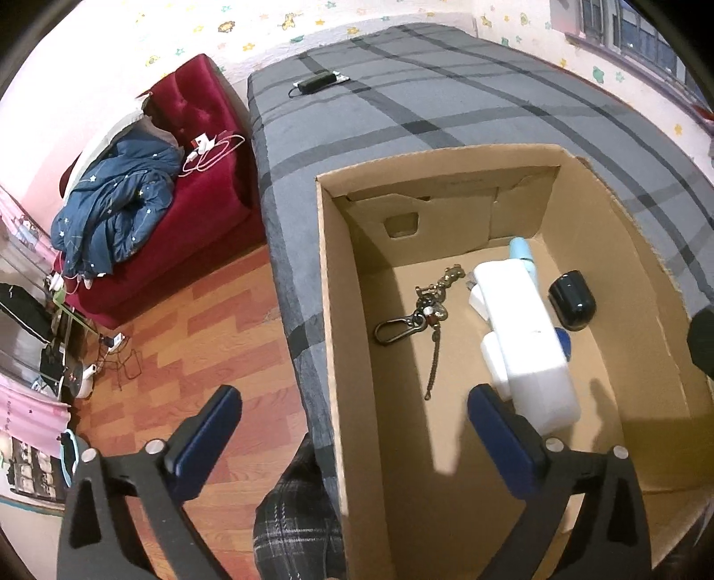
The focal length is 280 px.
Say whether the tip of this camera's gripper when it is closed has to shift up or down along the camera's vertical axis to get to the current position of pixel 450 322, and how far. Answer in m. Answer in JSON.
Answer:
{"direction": "up", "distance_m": 0.022}

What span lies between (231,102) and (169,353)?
1.333 metres

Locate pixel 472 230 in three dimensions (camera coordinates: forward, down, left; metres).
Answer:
(0.229, -0.071, -0.111)

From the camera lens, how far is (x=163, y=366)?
39.94 inches

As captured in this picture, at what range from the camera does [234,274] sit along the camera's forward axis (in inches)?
44.72

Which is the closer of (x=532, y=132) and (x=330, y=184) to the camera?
(x=330, y=184)

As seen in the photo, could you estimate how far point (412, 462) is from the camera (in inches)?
6.83

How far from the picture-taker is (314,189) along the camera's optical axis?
0.353 meters

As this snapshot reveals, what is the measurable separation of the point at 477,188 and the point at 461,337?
0.123 meters

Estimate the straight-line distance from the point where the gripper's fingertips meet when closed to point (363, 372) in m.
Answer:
0.007

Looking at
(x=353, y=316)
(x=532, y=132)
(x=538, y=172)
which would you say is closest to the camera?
(x=353, y=316)

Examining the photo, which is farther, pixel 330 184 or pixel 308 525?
pixel 308 525

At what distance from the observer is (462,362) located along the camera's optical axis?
0.202 metres

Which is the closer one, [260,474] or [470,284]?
[470,284]

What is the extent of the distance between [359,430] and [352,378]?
0.024 metres

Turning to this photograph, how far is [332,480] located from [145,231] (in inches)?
43.92

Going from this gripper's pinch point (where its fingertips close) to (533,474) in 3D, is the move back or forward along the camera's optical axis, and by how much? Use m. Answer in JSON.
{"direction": "back", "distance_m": 0.074}

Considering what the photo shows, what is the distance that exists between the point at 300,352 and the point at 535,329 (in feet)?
0.657

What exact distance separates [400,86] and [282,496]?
0.853 metres

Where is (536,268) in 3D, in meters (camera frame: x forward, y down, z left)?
(0.223, -0.039, -0.181)

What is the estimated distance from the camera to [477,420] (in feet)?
0.320

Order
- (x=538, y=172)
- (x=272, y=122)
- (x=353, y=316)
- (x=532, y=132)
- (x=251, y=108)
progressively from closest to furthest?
(x=353, y=316)
(x=538, y=172)
(x=532, y=132)
(x=272, y=122)
(x=251, y=108)

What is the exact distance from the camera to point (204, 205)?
87.4 cm

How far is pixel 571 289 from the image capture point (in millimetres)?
174

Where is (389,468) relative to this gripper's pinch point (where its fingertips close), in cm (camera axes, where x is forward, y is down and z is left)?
(4.3, 8.1, -2.7)

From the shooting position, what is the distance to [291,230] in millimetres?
327

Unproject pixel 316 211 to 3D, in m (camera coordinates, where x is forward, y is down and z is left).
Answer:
(0.331, -0.122, 0.045)
